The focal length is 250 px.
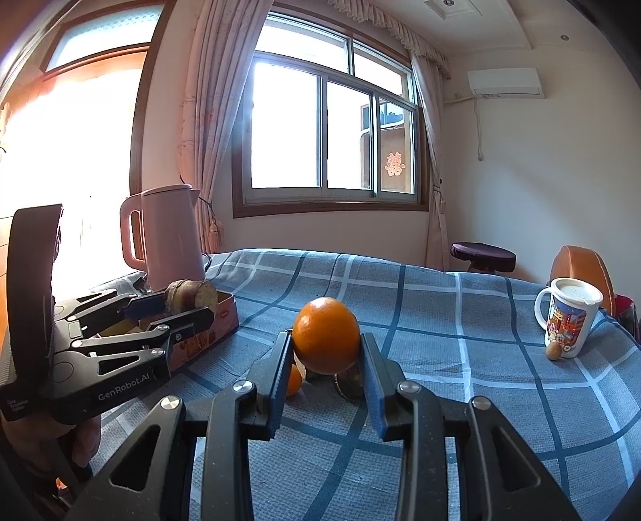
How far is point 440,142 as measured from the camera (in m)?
1.932

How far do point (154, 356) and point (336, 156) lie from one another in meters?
1.777

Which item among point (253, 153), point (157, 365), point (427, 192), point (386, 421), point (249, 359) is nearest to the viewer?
point (386, 421)

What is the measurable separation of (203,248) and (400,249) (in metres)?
1.621

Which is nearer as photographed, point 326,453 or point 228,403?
point 228,403

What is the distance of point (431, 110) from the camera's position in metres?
1.761

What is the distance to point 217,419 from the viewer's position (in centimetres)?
6.1

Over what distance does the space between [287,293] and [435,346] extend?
0.284 meters

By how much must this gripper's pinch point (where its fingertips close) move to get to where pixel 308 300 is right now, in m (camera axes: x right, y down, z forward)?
(-0.028, 0.007, 0.311)

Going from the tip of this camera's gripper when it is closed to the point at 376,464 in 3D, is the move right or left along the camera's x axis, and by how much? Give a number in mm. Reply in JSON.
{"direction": "right", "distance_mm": 40}

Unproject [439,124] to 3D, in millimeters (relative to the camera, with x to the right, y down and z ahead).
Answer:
(1118, -1456, 1848)

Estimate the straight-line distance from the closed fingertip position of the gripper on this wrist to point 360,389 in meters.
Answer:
0.111

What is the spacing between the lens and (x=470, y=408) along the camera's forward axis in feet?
0.205

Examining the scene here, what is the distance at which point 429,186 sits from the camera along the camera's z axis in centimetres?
216.9

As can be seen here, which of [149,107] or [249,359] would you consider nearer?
[249,359]

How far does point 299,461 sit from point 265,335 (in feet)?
0.662

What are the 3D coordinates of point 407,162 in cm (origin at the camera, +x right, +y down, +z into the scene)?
(81.4, -109.0, 209.4)

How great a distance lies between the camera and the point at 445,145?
213.8 centimetres

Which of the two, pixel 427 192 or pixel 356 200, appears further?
pixel 427 192

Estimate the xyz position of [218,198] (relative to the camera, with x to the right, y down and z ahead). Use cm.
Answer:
(-53.1, -39.3, 113.2)

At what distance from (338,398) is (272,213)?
1.255 m

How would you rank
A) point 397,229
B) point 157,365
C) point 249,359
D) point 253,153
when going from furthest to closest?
point 397,229 > point 253,153 > point 249,359 > point 157,365

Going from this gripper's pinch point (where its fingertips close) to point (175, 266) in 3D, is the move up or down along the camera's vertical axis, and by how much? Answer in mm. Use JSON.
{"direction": "up", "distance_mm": 56}

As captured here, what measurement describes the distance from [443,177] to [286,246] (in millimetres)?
1862

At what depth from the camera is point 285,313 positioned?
39.5cm

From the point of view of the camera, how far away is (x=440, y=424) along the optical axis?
5.6cm

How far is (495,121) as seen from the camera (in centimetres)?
160.6
